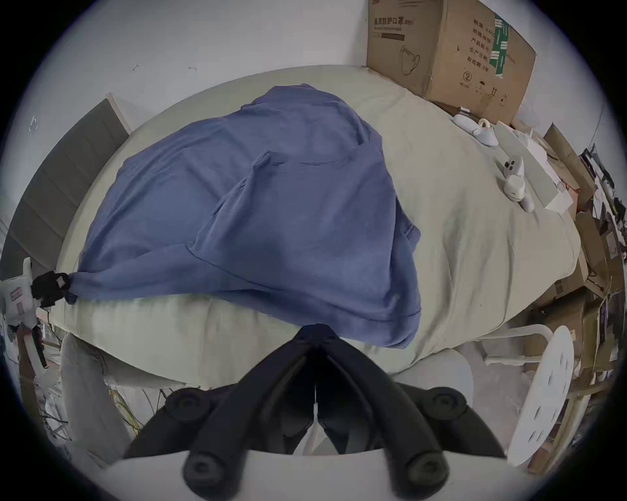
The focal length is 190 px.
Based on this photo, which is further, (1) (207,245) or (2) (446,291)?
(1) (207,245)

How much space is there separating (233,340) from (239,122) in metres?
0.389

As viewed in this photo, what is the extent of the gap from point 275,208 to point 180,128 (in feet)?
1.611

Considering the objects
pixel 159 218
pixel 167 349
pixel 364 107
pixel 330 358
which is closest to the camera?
pixel 330 358

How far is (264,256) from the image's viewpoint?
0.166 m

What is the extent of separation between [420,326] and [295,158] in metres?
0.235

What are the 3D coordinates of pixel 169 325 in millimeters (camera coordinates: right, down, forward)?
(-151, 79, 146)

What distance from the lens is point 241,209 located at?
18.2 cm

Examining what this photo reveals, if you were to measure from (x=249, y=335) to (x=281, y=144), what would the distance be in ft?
0.828

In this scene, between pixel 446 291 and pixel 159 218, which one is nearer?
pixel 446 291

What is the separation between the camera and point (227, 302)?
154mm

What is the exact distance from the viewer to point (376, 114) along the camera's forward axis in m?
0.292

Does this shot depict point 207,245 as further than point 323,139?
No

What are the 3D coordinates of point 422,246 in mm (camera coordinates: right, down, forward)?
(108, -4, 163)

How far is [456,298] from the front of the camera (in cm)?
13.9

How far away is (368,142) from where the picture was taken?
236mm

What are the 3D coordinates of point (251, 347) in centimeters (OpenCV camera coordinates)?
(-5.1, 8.1, 13.6)

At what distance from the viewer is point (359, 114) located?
0.954 ft

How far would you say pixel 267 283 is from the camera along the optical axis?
0.155 metres

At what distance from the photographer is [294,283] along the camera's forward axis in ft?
0.507

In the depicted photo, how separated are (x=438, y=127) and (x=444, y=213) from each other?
0.903 feet

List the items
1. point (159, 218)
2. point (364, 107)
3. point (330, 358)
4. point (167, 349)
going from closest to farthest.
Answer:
point (330, 358), point (167, 349), point (159, 218), point (364, 107)

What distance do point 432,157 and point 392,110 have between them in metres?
0.182
